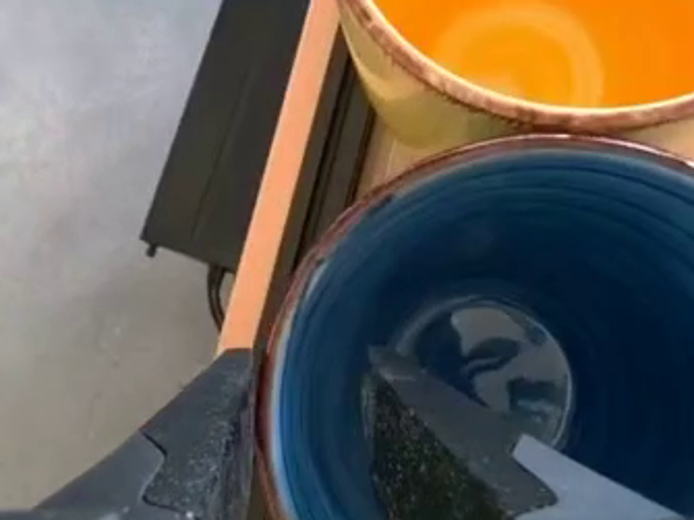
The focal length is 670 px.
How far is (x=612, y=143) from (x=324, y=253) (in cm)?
4.6

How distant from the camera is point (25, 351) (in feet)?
3.72

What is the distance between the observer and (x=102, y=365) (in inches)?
44.07

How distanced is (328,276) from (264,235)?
0.470 ft

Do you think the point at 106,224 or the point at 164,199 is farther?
the point at 106,224

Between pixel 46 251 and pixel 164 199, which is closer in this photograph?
pixel 164 199

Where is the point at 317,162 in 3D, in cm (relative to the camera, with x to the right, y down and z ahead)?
(-1.1, -3.4, 23.6)

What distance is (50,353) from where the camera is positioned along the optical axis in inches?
44.48

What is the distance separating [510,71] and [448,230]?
9.2 cm

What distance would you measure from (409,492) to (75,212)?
3.924 feet

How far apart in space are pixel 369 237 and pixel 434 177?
1.3 centimetres

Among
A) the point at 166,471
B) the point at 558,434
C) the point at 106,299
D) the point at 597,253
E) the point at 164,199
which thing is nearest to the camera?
the point at 166,471

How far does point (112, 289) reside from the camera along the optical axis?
1.14 m

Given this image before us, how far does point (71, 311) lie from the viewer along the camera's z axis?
1137 millimetres

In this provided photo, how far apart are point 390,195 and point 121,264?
1.12 metres

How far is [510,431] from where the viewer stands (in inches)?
3.11

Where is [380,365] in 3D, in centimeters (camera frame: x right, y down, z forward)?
(0.4, 1.5, 9.9)

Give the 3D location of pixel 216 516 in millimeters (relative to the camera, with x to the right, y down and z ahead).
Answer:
(-13, 25, 64)

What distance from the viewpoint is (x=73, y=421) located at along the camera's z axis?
3.640 feet

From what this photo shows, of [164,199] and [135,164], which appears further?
[135,164]

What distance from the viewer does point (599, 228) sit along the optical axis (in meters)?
0.12

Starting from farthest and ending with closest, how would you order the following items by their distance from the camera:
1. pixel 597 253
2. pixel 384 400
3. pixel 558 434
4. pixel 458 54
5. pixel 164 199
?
pixel 164 199
pixel 458 54
pixel 558 434
pixel 597 253
pixel 384 400

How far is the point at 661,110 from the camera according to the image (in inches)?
4.07
